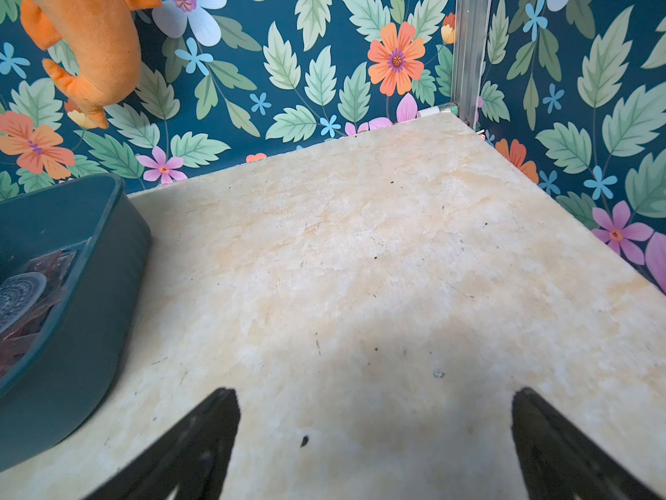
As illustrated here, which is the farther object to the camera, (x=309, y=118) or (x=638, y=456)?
(x=309, y=118)

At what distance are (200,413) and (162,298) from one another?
0.228 metres

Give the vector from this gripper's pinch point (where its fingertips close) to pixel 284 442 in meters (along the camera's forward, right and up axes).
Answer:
(0.082, -0.042, -0.060)

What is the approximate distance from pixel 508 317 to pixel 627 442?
0.270 feet

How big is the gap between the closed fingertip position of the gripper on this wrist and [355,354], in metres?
0.107

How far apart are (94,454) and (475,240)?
31.1cm

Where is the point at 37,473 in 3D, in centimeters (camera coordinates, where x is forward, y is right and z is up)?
(20.4, -18.2, -12.9)

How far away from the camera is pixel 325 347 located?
0.209 metres

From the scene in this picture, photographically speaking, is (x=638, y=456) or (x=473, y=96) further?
(x=473, y=96)

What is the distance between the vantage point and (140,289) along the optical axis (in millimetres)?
298

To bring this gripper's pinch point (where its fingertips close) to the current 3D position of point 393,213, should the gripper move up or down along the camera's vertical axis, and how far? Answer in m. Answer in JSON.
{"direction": "up", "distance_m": 0.084}

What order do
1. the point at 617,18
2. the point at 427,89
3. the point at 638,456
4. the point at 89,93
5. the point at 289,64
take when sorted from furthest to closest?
the point at 427,89
the point at 289,64
the point at 89,93
the point at 617,18
the point at 638,456

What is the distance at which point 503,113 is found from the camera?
38.8 centimetres

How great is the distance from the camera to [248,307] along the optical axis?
250mm

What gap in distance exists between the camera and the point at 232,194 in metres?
0.382

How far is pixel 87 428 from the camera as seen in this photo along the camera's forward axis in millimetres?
216

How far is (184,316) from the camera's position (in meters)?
0.261

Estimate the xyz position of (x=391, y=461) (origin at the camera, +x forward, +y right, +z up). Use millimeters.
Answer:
(156, 34, -111)

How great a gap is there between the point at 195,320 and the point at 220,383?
0.066m

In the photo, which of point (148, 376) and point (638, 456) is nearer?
point (638, 456)

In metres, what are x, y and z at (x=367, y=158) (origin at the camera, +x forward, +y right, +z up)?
(0.373, 0.049, 0.116)

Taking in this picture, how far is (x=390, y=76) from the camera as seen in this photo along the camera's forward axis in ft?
1.336

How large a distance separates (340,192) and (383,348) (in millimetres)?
189

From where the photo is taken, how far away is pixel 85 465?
199 millimetres

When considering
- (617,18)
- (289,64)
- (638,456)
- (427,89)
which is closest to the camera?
(638,456)

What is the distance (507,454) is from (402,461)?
5.7 cm

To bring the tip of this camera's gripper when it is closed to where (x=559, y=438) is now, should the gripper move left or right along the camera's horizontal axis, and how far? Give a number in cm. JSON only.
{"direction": "right", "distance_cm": 4.5}
